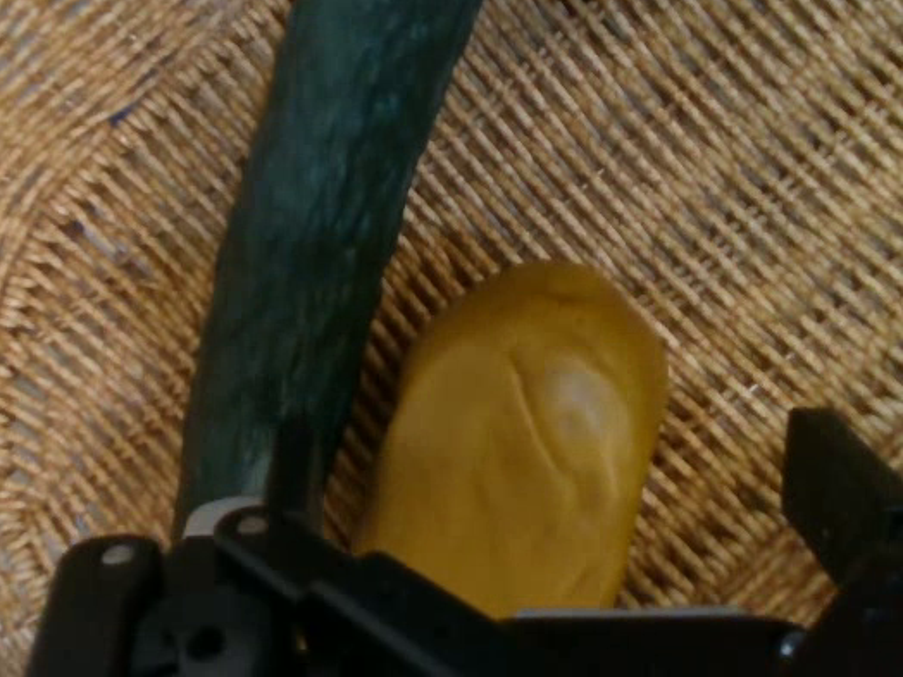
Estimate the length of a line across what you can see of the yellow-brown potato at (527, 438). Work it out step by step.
Actual span ≈ 4.6 cm
Edges: (397, 402), (646, 472)
Span in pixels = √((646 − 397)² + (472 − 402)²) = 259 px
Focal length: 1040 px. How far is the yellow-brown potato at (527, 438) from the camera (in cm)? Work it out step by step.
Distance from the camera = focal length × actual span / span in pixels = 1040 × 4.6 / 259 = 18.5 cm
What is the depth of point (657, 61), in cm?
24.0
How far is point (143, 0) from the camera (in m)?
0.249
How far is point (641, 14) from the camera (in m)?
0.241
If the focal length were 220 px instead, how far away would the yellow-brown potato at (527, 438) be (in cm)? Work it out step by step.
Distance from the camera = focal length × actual span / span in pixels = 220 × 4.6 / 259 = 3.9 cm
